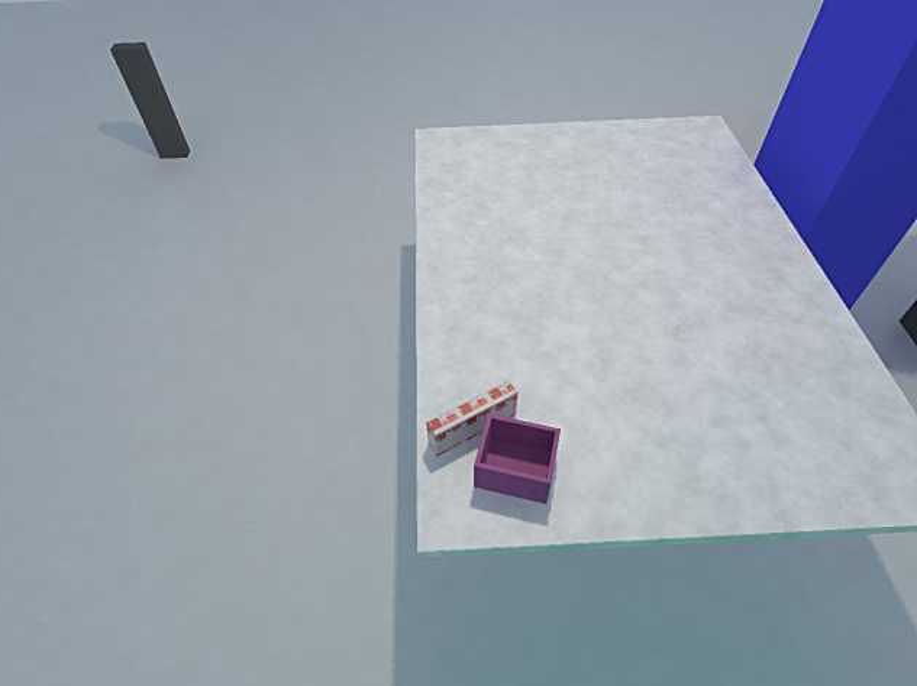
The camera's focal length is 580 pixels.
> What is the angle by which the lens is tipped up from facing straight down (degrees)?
About 40°
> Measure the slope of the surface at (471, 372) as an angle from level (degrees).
About 0°
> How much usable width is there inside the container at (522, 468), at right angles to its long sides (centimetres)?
About 10 cm
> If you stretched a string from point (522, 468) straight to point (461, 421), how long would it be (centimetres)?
About 16 cm
